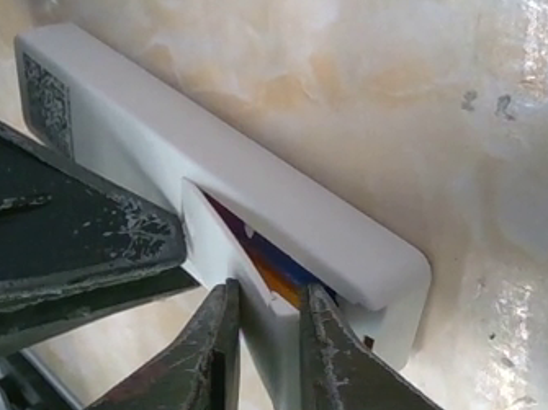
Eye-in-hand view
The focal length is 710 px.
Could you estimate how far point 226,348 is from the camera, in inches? I'd say 4 in.
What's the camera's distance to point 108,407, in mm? About 83 mm from the camera.
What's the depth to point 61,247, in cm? It's roughly 17 cm from the lens.
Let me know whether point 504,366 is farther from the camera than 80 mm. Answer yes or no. Yes.
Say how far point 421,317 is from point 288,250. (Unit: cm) approx 3 cm
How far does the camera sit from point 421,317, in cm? Depth: 15 cm.
